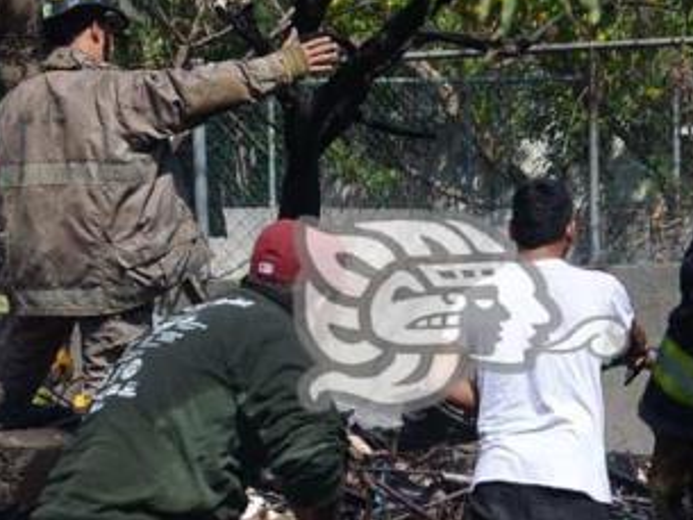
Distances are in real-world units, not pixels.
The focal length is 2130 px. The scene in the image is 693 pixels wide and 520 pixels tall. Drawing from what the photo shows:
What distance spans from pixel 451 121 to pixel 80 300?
2980mm

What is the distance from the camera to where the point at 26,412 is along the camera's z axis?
7.95 metres

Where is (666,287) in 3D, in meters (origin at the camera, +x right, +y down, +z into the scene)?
(1.52, 0.13, 10.08)

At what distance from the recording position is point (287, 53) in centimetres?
727

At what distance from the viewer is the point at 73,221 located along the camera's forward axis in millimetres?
7546

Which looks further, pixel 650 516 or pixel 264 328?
pixel 650 516

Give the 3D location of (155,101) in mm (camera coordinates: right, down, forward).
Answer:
(-659, -550, 7451)

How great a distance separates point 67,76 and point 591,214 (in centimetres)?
343

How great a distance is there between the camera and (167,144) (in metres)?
7.81

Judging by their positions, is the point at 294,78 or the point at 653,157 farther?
the point at 653,157

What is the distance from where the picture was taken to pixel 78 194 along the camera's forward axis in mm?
7524

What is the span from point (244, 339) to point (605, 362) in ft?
6.72

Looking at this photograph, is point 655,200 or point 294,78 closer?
point 294,78

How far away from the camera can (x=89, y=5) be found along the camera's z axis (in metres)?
7.60

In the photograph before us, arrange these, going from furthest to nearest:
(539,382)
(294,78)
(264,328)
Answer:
(294,78)
(539,382)
(264,328)

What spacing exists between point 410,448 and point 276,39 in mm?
1803

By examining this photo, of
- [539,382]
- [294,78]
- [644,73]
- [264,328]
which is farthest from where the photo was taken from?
[644,73]

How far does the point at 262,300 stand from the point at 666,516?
106 cm

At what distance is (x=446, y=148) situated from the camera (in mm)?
10051

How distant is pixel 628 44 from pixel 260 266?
17.3 feet

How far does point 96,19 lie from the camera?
7.69m

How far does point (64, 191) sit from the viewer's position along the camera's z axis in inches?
296

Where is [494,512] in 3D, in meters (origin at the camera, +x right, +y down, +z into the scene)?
(0.42, 0.72, 6.09)
